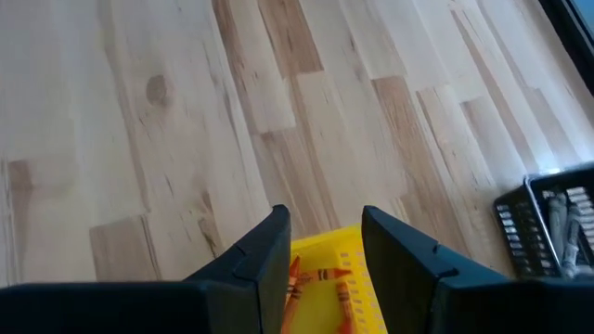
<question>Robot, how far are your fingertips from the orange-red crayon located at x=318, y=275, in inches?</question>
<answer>5.2in</answer>
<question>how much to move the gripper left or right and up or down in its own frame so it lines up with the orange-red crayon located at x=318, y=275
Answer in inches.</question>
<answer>right: 0.1in, down: 4.0in</answer>
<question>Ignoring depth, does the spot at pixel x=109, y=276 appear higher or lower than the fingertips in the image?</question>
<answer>lower</answer>
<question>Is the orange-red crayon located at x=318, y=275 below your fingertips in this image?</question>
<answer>yes</answer>
